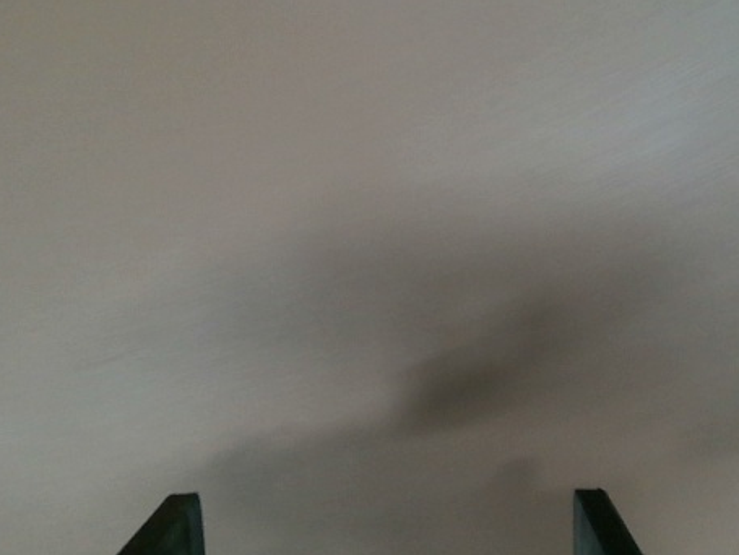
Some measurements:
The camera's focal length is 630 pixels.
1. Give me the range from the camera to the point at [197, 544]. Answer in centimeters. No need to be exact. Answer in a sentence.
Along the camera's viewing axis, the point at [197, 544] is 15cm out.
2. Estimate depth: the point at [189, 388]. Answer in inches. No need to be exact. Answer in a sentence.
Along the camera's viewing axis, the point at [189, 388] is 9in out.
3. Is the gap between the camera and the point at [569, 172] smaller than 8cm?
No.
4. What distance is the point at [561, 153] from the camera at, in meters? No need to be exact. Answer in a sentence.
From the lens, the point at [561, 153] is about 0.17m away.
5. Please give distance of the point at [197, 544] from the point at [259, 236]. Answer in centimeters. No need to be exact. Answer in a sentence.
The distance from the point at [197, 544] to the point at [259, 236] is 9cm.
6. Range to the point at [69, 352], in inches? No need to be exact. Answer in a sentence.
Relative to the camera, the point at [69, 352] sits at a depth of 9in.
